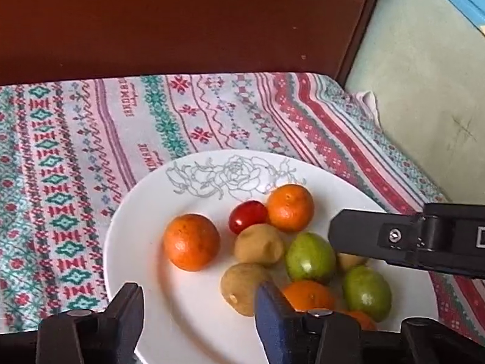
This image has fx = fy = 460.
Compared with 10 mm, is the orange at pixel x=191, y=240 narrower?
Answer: No
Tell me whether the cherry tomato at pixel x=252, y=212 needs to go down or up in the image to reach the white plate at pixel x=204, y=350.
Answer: Down
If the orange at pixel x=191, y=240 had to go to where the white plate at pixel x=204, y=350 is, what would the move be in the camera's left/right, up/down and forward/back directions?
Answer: 7 mm to the right, 53 mm down and 23 mm back
